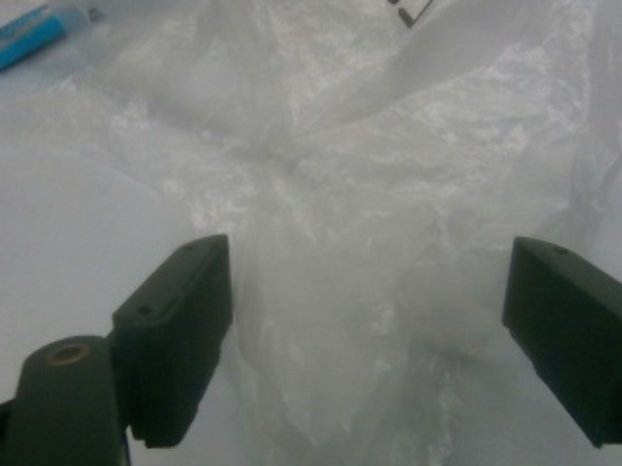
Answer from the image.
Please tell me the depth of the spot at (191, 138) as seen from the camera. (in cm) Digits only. 15.8
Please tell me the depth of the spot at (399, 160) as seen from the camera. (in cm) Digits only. 15.0
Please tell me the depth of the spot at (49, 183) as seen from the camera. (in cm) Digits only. 15.3
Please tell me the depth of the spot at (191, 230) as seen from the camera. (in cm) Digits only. 13.9
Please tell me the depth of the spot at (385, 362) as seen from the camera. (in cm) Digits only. 10.7
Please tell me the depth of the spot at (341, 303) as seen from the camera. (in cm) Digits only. 11.6
